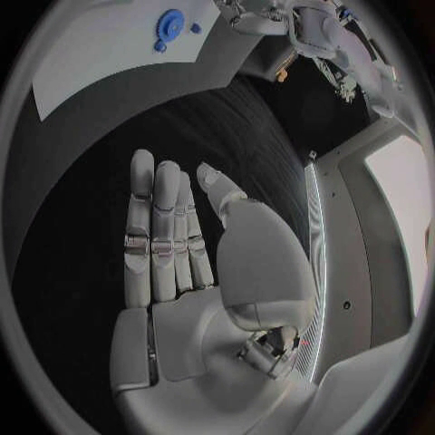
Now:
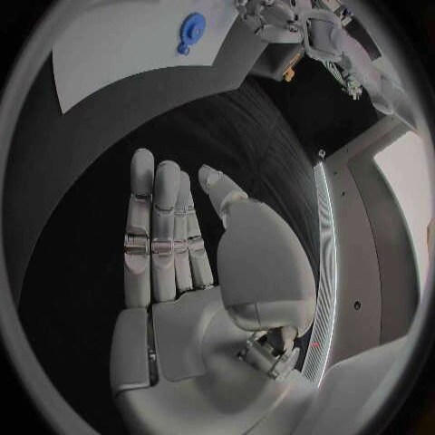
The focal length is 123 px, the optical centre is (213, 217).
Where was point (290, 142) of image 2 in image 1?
[281, 143]
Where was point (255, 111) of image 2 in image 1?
[245, 111]
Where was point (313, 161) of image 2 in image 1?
[304, 162]
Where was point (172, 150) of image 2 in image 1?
[160, 149]
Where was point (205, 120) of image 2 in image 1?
[193, 118]
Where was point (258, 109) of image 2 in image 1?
[249, 108]
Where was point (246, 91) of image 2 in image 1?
[237, 90]
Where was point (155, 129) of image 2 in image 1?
[141, 127]
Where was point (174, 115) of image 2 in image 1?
[161, 113]
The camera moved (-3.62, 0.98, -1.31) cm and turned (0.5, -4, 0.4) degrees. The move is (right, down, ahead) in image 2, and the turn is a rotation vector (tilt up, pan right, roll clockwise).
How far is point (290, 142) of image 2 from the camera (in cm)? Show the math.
Same point in image 1: (281, 143)
Lens distortion: too large to triangulate
Estimated depth ≈ 157.7 cm
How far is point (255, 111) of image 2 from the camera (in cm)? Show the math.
Same point in image 1: (245, 111)
Lens distortion: too large to triangulate
Estimated depth ≈ 121.9 cm
